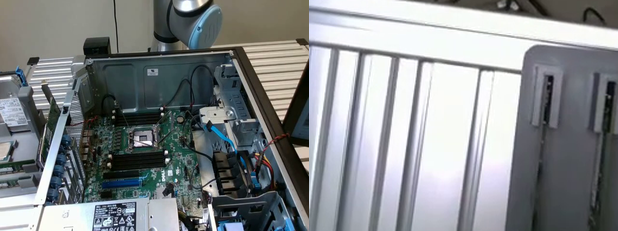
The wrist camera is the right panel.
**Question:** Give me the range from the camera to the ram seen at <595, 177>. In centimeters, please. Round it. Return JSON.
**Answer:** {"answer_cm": 28}

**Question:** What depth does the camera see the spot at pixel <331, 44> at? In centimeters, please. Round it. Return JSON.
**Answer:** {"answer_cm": 31}

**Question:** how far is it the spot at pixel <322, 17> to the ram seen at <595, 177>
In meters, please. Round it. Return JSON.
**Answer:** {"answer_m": 0.20}

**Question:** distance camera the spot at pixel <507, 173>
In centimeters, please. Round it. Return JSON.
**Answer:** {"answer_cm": 30}

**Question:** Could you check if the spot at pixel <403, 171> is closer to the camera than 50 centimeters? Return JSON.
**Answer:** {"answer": true}

